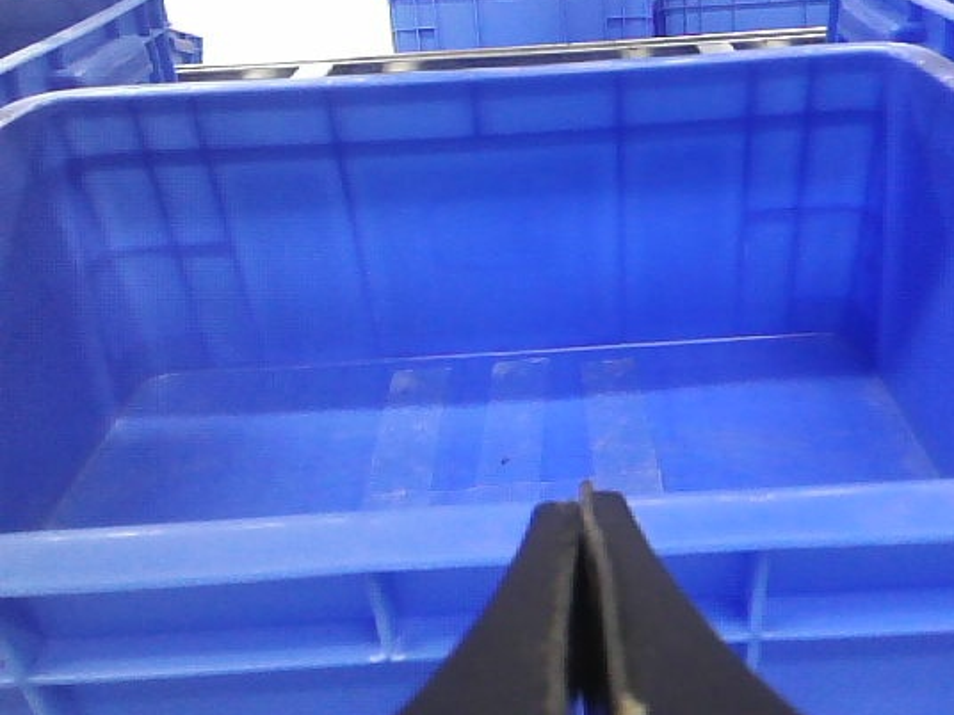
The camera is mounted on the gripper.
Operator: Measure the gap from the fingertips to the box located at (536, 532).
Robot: 0.019 meters
